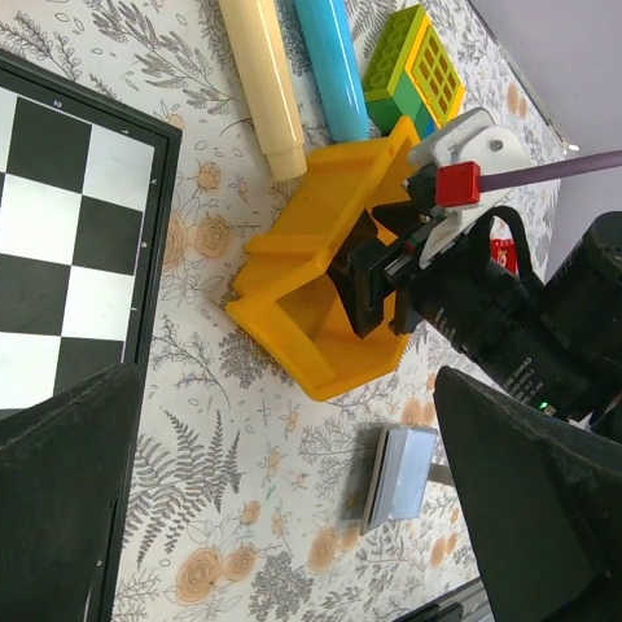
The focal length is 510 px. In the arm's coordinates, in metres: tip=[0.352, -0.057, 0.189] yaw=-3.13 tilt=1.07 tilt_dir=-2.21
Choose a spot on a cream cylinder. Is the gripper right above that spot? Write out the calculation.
Cream cylinder: at (252, 20)
Where the gripper would land: (60, 329)
Gap right in the picture ≈ 0.115 m
Gap up in the picture ≈ 0.181 m
Picture right, in the arm's axes = (cos(yaw), sin(yaw)) = (cos(-3.13), sin(-3.13)) = (-1.000, -0.012)
Picture up, in the arm's axes = (-sin(yaw), cos(yaw)) = (0.012, -1.000)
Move = gap right · picture right + gap up · picture up = 0.115 · (-1.000, -0.012) + 0.181 · (0.012, -1.000) = (-0.113, -0.182) m
Goal = tip + move = (0.352, -0.057) + (-0.113, -0.182) = (0.239, -0.239) m
Length of the move = √((-0.113)² + (-0.182)²) = 0.214 m
Lined up (within 0.02 m)? 0.214 ≥ 0.02, so no
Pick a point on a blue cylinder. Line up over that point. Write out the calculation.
Blue cylinder: at (323, 18)
Where the gripper would land: (60, 329)
Gap right in the picture ≈ 0.182 m
Gap up in the picture ≈ 0.205 m
Picture right, in the arm's axes = (cos(yaw), sin(yaw)) = (cos(-3.13), sin(-3.13)) = (-1.000, -0.012)
Picture up, in the arm's axes = (-sin(yaw), cos(yaw)) = (0.012, -1.000)
Move = gap right · picture right + gap up · picture up = 0.182 · (-1.000, -0.012) + 0.205 · (0.012, -1.000) = (-0.180, -0.207) m
Goal = tip + move = (0.352, -0.057) + (-0.180, -0.207) = (0.172, -0.264) m
Length of the move = √((-0.180)² + (-0.207)²) = 0.274 m
Lined up already (within 0.02 m)? 0.274 ≥ 0.02, so no
